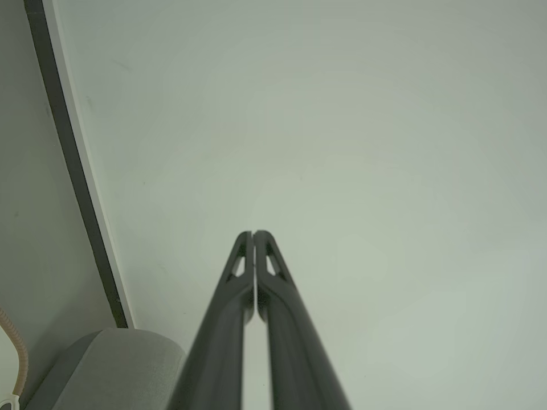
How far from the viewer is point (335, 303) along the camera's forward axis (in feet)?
2.976

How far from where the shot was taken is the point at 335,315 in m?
0.928

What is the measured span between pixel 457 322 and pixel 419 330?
0.129 metres

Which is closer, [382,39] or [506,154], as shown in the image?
[382,39]

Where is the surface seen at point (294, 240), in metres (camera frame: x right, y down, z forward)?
(0.061, 0.102, 0.803)

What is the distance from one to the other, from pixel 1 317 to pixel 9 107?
41.7 cm

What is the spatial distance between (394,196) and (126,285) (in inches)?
33.15

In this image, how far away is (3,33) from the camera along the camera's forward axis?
0.476m

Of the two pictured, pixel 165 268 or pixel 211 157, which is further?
pixel 165 268

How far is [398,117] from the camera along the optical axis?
26.78 inches

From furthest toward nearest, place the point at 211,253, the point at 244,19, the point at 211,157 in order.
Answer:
1. the point at 211,253
2. the point at 211,157
3. the point at 244,19

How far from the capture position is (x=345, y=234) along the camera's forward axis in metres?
0.805

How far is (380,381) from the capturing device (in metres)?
1.085

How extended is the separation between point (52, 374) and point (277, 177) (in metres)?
0.721

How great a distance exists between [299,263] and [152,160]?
50.2 cm

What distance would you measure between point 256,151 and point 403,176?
38.1 centimetres

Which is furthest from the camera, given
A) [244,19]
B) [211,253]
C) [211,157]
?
[211,253]

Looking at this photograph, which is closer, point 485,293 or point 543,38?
point 543,38

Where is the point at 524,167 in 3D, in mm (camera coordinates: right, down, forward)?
(637, -96, 743)

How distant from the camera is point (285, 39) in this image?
0.600 meters

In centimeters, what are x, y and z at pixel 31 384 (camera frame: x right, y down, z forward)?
(-53.7, 40.0, 53.3)

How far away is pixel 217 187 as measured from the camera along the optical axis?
0.727 meters

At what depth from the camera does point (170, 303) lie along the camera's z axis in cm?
88.3
